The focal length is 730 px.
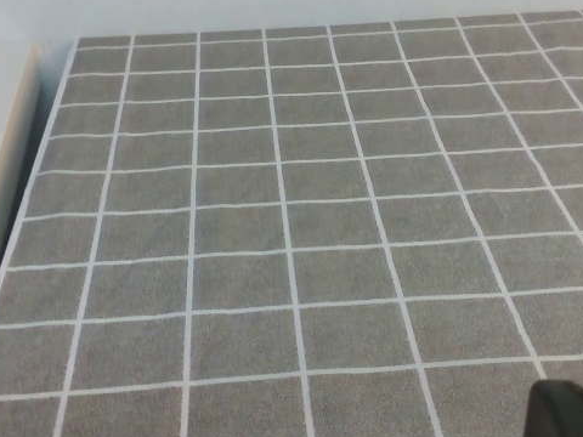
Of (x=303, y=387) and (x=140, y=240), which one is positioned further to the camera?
(x=140, y=240)

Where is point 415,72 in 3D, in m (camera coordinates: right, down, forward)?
(0.089, -0.104, 0.527)

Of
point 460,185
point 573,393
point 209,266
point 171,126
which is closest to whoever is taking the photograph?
point 573,393

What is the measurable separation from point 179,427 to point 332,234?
0.447 ft

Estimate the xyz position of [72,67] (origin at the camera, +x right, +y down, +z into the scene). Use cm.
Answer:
(-15.8, -10.9, 53.6)

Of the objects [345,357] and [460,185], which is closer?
[345,357]

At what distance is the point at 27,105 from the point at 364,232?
27.3 centimetres

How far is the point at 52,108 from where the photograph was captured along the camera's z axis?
0.49 metres

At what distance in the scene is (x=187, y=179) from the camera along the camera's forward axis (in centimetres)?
42.2

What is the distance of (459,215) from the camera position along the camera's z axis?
15.39 inches

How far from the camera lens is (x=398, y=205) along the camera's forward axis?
0.40 meters

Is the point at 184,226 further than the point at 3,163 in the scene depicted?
No

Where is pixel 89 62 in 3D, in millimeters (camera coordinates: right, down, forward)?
(-147, -114, 543)

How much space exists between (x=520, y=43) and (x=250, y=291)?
0.34 metres

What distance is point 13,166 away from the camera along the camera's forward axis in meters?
0.46

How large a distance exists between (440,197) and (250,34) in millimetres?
251

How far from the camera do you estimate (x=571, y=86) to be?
1.670 ft

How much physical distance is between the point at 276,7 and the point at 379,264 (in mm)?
296

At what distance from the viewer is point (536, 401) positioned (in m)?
0.11

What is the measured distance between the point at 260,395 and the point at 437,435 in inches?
2.82

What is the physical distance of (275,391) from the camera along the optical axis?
0.30 metres

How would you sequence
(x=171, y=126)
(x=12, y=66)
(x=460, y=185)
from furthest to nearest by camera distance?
(x=12, y=66) → (x=171, y=126) → (x=460, y=185)

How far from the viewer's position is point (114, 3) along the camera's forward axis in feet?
1.85
